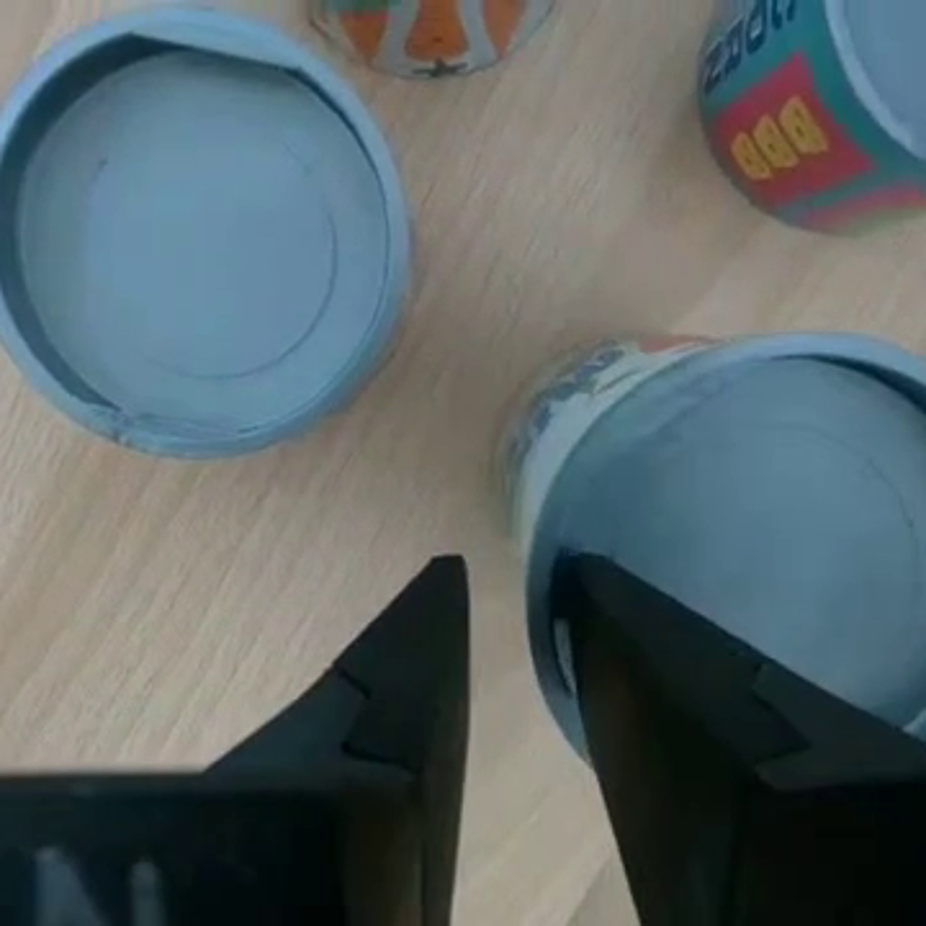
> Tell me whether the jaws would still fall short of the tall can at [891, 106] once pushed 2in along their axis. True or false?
false
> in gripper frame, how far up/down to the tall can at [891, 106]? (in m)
up 0.062m
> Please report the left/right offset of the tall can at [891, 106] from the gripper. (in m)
right 0.058m
